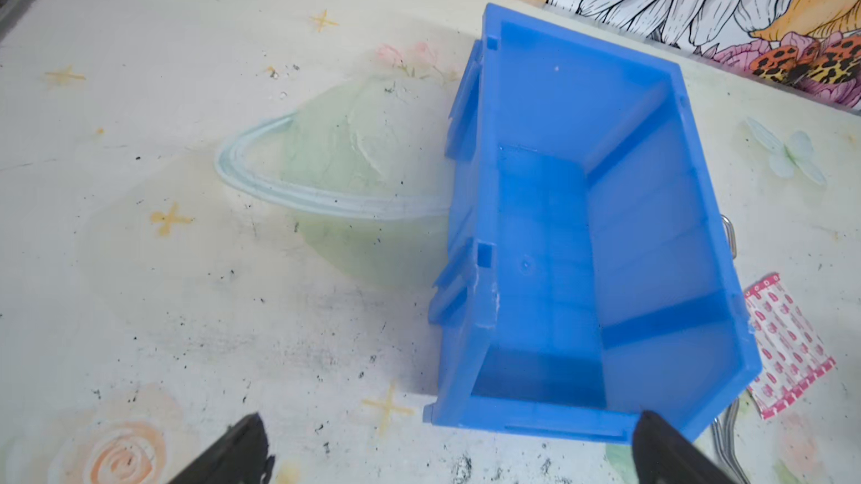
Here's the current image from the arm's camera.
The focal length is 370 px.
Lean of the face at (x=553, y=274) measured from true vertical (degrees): 90°
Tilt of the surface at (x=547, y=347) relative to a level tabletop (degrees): 2°
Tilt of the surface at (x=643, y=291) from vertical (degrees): 4°
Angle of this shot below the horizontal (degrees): 64°
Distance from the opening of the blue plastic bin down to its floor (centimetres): 11.2cm
